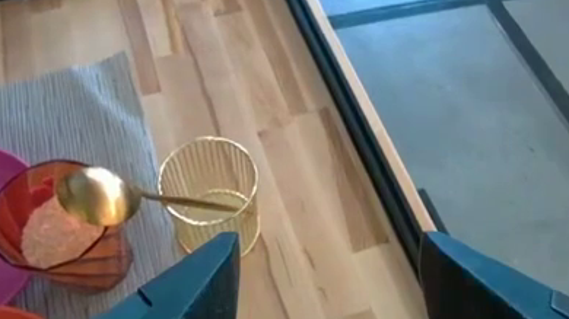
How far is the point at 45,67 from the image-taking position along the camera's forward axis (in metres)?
0.564

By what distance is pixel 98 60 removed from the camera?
0.574m

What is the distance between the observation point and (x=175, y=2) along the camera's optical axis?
0.634 meters

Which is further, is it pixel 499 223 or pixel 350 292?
pixel 499 223

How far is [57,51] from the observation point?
0.577 m

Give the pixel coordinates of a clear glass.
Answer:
(209, 188)

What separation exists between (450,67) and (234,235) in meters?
1.752

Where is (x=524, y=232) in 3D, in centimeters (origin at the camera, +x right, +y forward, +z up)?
(71.6, 137.8, -21.8)

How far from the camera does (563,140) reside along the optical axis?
1.562 meters

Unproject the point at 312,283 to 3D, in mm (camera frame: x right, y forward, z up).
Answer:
(27, 446, -118)

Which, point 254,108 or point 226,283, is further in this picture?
point 254,108

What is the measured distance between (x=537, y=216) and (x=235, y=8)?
1.200 metres

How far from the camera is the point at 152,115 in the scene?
0.537 m

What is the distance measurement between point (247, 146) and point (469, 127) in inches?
49.04

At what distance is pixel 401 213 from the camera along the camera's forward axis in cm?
48.0

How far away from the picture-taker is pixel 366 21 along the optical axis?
181.8cm

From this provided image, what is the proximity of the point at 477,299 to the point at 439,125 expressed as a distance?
5.167ft

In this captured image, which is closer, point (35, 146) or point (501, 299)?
point (501, 299)
